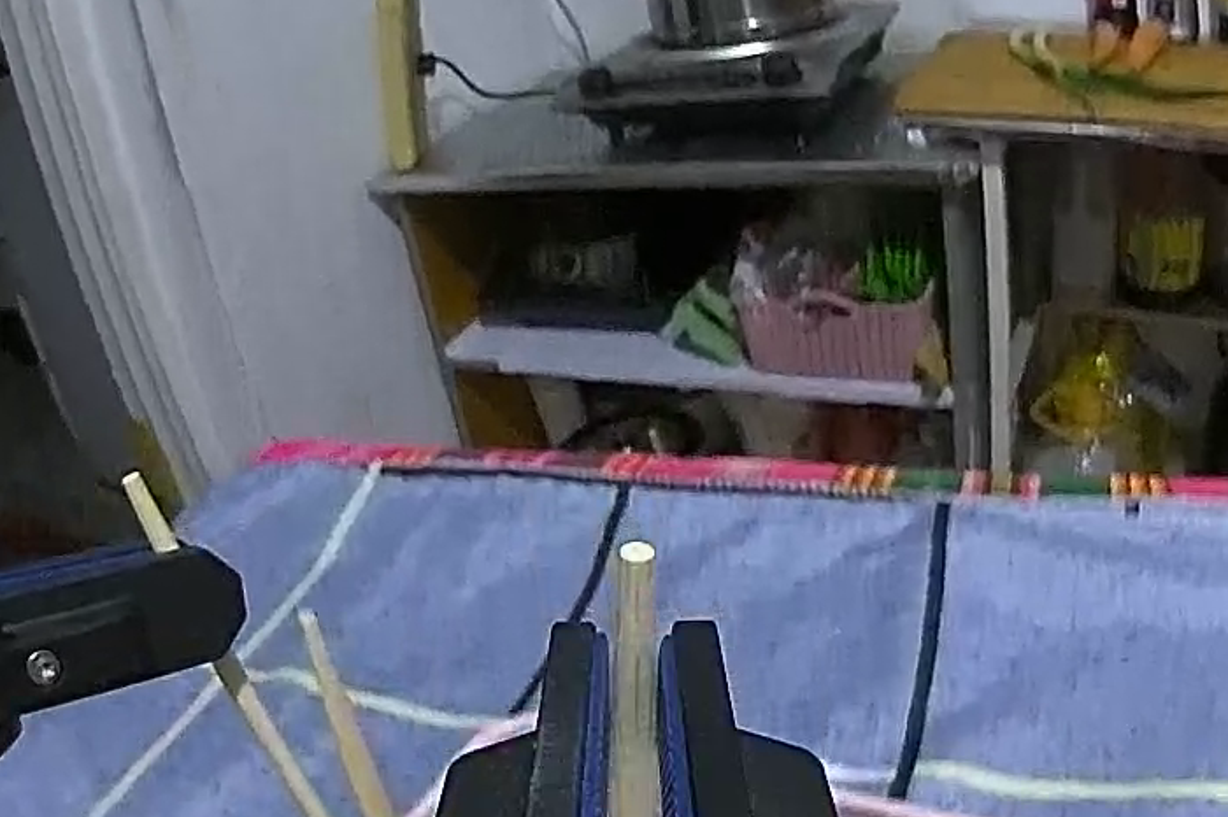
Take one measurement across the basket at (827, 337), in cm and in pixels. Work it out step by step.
Real size ≈ 21.2 cm
Opposite edges: (743, 337), (927, 334)
Size in pixels = √((927 - 743)² + (337 - 334)²) = 184 px
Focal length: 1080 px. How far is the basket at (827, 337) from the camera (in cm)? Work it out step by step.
Depth = focal length × real size / size in pixels = 1080 × 21.2 / 184 = 124.4 cm
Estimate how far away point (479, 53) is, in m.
1.463
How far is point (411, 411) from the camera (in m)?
1.458
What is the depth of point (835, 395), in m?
1.193
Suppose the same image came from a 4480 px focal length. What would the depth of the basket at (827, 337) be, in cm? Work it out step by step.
Depth = focal length × real size / size in pixels = 4480 × 21.2 / 184 = 516.2 cm
